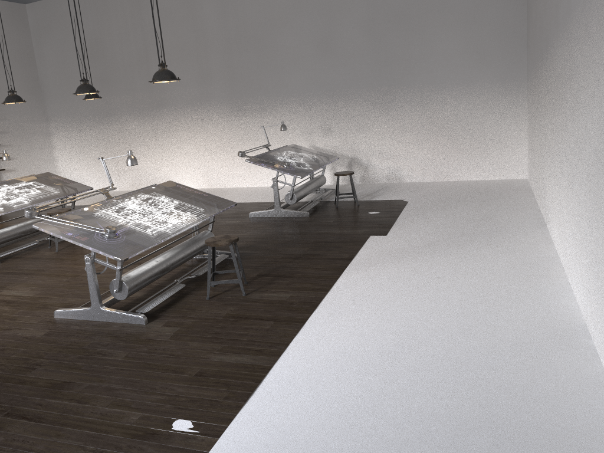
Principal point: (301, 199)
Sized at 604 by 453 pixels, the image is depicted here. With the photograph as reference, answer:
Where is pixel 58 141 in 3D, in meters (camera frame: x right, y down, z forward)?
(-5.75, -1.37, 12.31)

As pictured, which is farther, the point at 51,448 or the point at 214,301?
the point at 214,301

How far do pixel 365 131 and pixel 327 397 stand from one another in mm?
7264

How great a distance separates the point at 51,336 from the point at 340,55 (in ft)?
23.5

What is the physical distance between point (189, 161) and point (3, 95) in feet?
13.8

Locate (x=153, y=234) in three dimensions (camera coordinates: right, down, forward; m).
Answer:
(-1.34, 0.32, 4.70)

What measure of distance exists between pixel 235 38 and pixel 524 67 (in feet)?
17.6

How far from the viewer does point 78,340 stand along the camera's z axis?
13.8 ft

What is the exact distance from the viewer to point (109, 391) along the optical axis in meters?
3.38

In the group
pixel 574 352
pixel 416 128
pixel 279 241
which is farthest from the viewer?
pixel 416 128

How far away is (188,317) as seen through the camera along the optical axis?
4.47m

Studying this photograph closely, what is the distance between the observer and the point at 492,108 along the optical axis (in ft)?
29.7

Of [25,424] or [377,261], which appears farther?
[377,261]

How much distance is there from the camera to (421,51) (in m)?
9.23

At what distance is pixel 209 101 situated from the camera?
10801 millimetres

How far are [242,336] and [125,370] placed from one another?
865 mm

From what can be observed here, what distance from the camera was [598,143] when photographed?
3.16 metres

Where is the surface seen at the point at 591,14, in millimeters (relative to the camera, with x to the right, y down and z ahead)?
(1839, -1174, 3320)

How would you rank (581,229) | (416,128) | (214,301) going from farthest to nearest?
(416,128) > (214,301) > (581,229)

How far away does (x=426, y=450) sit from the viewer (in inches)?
101

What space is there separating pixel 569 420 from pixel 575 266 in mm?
1722

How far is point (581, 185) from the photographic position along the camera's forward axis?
380 cm

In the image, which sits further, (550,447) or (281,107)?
(281,107)
